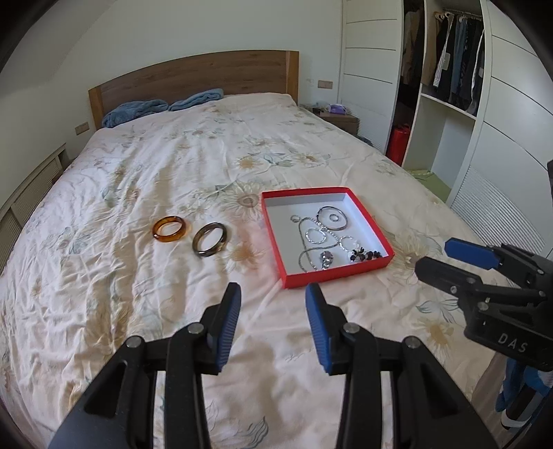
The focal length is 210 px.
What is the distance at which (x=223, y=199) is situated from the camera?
1.548 ft

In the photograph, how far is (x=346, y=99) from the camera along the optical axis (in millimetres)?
1723

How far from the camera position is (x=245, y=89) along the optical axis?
149.2 centimetres

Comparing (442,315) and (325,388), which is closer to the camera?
(325,388)

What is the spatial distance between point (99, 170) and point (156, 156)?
320 mm

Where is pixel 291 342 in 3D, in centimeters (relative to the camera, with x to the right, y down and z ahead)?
(2.4, 14.8, 25.8)

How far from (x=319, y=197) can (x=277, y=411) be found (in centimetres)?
41.7

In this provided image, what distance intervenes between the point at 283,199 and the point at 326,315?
37.6 centimetres

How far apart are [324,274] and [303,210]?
0.18 m

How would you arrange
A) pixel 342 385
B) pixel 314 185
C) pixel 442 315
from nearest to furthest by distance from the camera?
pixel 342 385, pixel 442 315, pixel 314 185

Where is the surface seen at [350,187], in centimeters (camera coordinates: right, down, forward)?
(19.5, -11.4, 50.9)

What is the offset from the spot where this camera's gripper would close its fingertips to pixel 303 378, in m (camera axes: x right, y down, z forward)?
(0.038, 0.149, 0.090)

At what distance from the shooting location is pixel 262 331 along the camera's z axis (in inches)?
10.68

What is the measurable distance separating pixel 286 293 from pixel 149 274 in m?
0.24

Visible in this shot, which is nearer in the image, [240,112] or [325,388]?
[325,388]

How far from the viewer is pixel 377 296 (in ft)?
0.99

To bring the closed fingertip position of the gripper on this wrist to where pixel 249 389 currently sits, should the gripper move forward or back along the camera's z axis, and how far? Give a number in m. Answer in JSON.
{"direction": "forward", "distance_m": 0.072}

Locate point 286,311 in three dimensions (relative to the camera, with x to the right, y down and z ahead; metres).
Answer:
(0.018, 0.115, 0.293)

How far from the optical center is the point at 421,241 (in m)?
0.38

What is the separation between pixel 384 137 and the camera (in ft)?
4.73

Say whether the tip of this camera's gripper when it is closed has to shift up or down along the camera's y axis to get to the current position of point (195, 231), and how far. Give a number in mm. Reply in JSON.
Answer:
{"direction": "up", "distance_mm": 37}

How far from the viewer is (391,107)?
1238 millimetres

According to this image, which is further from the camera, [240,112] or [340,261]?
[240,112]

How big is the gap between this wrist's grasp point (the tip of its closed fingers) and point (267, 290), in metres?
0.20

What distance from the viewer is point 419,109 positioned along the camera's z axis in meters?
1.08

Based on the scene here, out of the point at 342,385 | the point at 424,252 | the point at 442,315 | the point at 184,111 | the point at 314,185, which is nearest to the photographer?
the point at 342,385

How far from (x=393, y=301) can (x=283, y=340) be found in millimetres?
188
